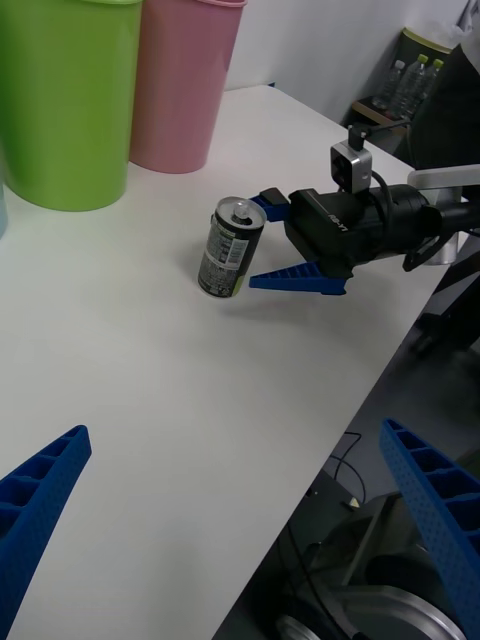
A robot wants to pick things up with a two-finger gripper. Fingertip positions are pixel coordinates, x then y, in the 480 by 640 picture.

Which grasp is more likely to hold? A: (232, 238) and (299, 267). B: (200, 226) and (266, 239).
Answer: B

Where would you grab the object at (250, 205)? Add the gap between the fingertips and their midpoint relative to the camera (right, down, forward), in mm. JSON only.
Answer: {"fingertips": [[200, 224], [267, 247]], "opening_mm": 74, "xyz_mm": [-4, -91, 416]}

